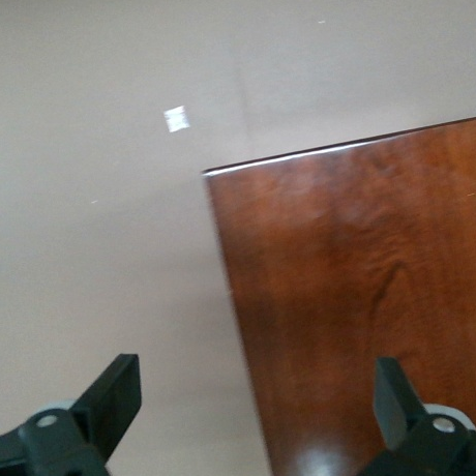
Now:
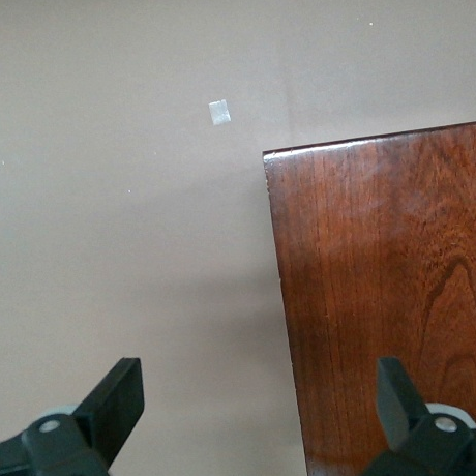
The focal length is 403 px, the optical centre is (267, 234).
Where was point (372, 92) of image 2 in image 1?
[326, 91]
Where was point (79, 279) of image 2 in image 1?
[52, 289]
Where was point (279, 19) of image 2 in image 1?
[230, 21]
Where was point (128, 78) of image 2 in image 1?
[83, 89]
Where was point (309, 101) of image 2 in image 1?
[265, 104]
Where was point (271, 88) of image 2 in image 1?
[226, 92]
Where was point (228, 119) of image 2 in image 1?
[185, 125]
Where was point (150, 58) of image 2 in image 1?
[103, 68]
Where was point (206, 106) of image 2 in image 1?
[163, 113]
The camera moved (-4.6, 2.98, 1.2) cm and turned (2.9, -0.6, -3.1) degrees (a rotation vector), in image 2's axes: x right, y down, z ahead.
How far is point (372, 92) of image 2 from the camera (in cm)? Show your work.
Match in image 1: (326, 91)
Lens distortion: small
Without the rotation = (326, 91) rotated by (-2.9, 0.6, 3.1) degrees = (336, 117)
Shift in x = 336 - 372 = -36 px
Pixels from centre = 336 - 267 = 69 px
Depth = (focal length * move right - pixels from centre * move ahead) / shift = (403 * (-4.6) - 69 * 1.2) / (-36) = (-1853.8 - 82.8) / (-36) = -1936.6 / (-36) = 53.8 cm
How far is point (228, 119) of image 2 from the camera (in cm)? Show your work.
Match in image 1: (185, 125)
Lens distortion: small
Without the rotation = (185, 125) rotated by (-2.9, 0.6, 3.1) degrees = (196, 143)
Shift in x = 196 - 228 = -32 px
Pixels from centre = 196 - 267 = -71 px
Depth = (focal length * move right - pixels from centre * move ahead) / shift = (403 * (-4.6) - (-71) * 1.2) / (-32) = (-1853.8 - (-85.2)) / (-32) = -1768.6 / (-32) = 55.3 cm
